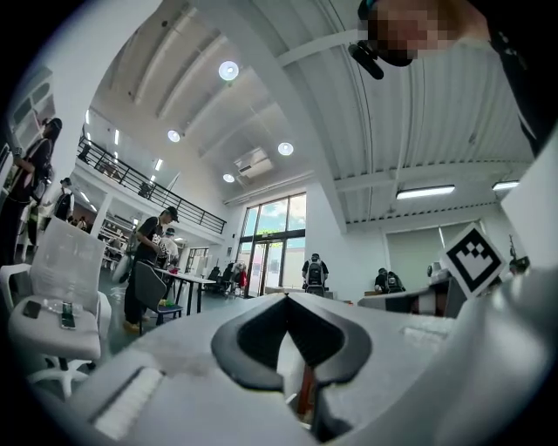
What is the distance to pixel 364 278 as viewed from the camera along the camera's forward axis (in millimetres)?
2895

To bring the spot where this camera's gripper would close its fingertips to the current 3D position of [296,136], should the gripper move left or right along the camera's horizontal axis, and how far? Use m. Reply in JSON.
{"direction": "right", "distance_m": 0.152}

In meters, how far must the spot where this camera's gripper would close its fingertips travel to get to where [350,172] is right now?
2.292

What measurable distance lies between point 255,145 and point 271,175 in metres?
1.485

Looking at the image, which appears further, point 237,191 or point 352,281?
point 237,191

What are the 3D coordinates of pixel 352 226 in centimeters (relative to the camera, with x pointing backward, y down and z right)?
(-349.6, 3.7, 202.8)

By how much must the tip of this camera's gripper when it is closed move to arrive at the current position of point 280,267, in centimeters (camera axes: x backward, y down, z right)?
(-436.4, 143.5, -6.4)

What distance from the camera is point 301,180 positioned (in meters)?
5.075

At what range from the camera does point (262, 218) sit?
5906 mm

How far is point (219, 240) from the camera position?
20.141 feet

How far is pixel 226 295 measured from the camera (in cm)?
432.5

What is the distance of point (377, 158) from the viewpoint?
152.8 cm

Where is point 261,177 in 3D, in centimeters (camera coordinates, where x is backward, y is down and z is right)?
(-591.2, -228.1, -97.6)

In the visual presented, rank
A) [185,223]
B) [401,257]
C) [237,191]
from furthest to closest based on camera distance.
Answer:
[237,191], [185,223], [401,257]

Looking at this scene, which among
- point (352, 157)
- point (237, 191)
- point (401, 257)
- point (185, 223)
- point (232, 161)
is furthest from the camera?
point (237, 191)

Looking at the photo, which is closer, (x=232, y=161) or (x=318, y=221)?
(x=318, y=221)

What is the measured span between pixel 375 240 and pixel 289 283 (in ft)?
9.617

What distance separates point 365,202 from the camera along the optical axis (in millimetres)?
2538

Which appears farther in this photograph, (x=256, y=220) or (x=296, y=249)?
(x=256, y=220)

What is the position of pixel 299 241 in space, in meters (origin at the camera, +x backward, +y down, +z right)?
(-4.559, 0.570, 0.619)

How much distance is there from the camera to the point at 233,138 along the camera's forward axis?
469.2cm

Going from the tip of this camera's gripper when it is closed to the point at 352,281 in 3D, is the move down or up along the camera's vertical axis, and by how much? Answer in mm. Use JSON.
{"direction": "down", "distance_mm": 1400}

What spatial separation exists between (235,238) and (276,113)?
5.256 meters

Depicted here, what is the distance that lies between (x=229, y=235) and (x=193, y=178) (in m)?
3.419

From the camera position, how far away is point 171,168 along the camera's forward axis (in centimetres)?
464.0

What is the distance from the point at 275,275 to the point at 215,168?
6075 millimetres

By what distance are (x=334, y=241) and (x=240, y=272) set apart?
355.7 cm
